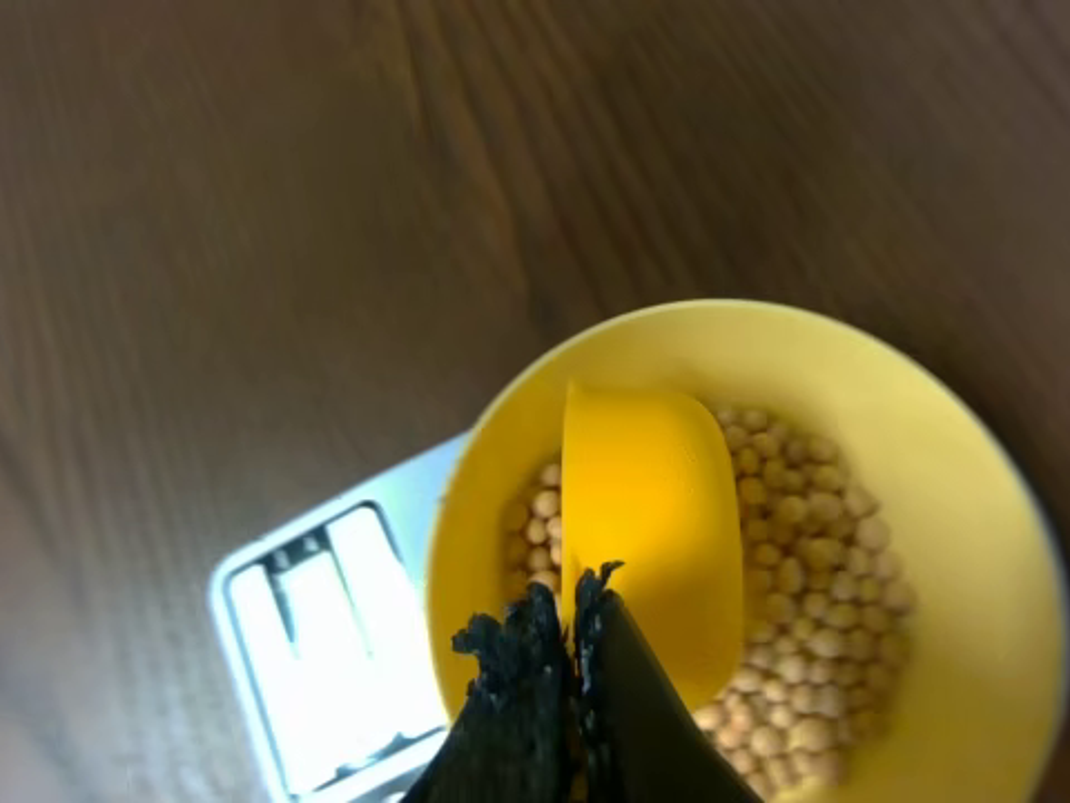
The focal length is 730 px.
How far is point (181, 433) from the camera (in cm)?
25.4
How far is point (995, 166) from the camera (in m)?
0.249
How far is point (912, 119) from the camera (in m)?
0.258
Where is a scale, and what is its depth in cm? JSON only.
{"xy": [317, 589], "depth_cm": 21.4}
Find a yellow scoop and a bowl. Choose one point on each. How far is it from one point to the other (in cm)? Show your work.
Yellow scoop: at (649, 489), depth ≈ 11.9 cm
Bowl: at (738, 353), depth ≈ 16.6 cm
Offset in the image plane ≈ 3.7 cm
Depth offset = 16.6 - 11.9 = 4.7 cm
Distance = √(offset in the image plane² + depth offset²) = √(3.7² + 4.7²) = 6.0 cm
